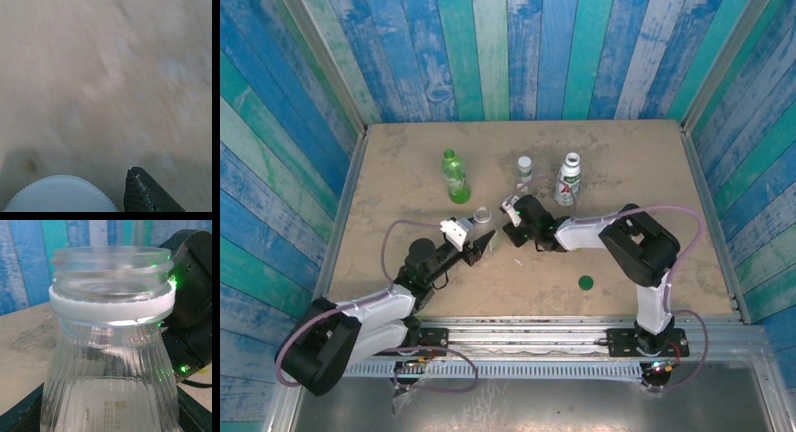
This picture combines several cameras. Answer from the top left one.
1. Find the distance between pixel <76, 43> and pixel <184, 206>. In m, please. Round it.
0.06m
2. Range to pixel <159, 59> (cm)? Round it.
12cm
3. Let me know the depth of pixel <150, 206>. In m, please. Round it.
0.07m
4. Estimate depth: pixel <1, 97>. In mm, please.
108mm
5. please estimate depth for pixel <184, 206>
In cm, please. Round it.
11cm
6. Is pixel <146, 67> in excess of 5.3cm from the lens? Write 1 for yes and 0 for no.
1
